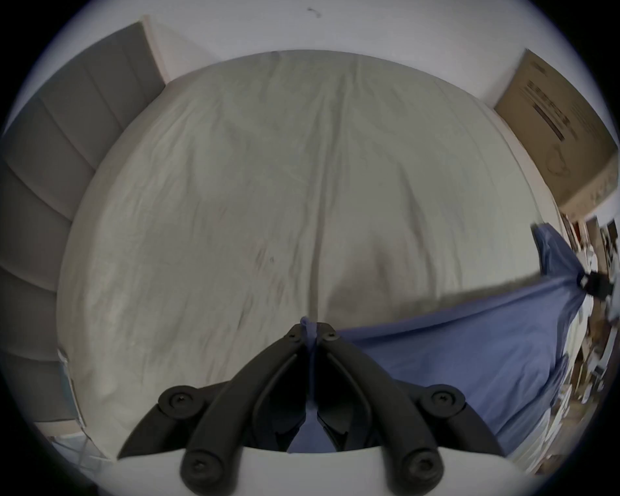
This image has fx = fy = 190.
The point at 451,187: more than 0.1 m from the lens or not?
Yep
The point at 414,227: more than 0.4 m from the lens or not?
Nope
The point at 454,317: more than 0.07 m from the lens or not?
Yep
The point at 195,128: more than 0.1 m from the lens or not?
Yep
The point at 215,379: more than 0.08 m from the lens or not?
Yep
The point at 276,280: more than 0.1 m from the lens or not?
Yep
